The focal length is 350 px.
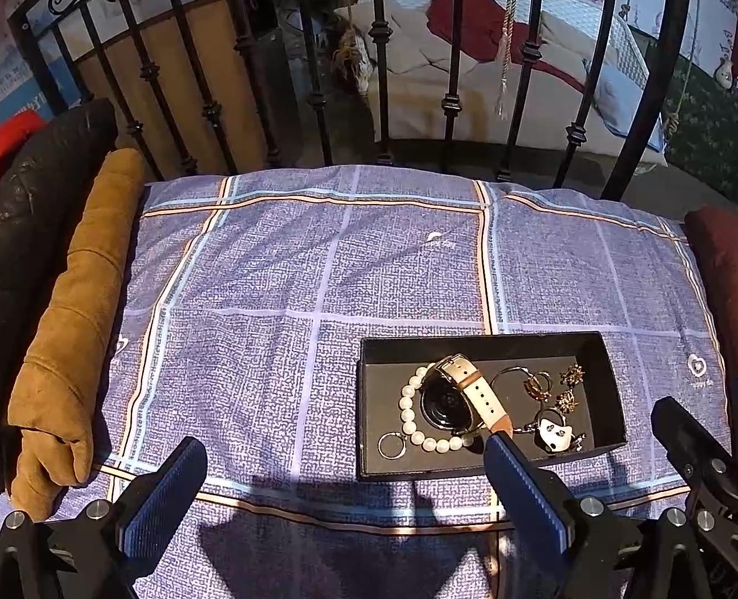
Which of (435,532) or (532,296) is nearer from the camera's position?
(435,532)

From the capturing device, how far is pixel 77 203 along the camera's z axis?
0.276 metres

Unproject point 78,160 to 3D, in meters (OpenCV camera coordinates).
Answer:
(-0.330, -0.177, 0.272)

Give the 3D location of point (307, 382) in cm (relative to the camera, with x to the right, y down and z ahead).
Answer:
(-4.7, 6.3, 25.6)

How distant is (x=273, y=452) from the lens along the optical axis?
0.732 ft

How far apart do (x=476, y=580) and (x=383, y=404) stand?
151mm

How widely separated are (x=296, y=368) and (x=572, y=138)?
578mm

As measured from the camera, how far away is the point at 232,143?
64.2cm

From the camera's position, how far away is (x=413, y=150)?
1.015 m

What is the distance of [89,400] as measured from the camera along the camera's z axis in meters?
0.214

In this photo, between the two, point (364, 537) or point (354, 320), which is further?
point (354, 320)

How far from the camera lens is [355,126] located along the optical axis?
3.660 ft

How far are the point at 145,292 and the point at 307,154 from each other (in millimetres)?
1115

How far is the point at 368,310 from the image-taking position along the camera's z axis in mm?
294

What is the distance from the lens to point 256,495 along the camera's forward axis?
0.202 meters

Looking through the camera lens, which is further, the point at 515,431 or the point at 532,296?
the point at 532,296

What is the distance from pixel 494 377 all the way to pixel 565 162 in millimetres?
494

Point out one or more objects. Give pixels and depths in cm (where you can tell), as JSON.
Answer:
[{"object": "purple checked bedsheet", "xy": [290, 273], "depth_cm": 31.4}, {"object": "white heart charm", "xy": [555, 433], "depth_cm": 22.6}, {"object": "pearl bracelet", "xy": [408, 404]}, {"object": "silver ring", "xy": [391, 444]}, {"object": "black iron bed rail", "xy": [380, 70], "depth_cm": 47.0}, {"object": "beige strap", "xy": [480, 396], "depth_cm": 19.6}]
